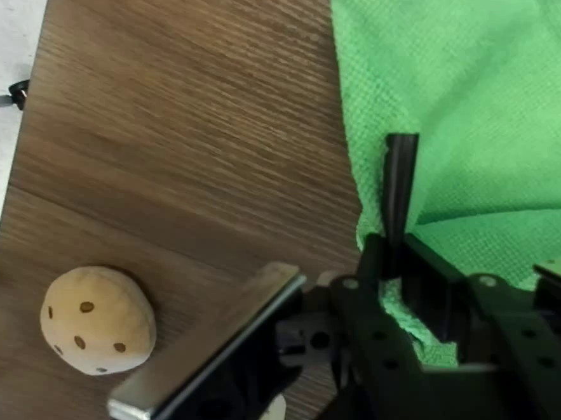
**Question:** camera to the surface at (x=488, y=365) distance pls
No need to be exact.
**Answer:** 9cm.

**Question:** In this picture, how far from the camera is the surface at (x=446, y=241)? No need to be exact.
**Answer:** 18cm.

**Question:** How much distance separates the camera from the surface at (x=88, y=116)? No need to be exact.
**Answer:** 21cm.

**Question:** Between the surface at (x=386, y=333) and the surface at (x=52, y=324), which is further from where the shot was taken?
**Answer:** The surface at (x=52, y=324).

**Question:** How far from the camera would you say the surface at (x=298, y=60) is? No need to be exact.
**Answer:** 19cm.

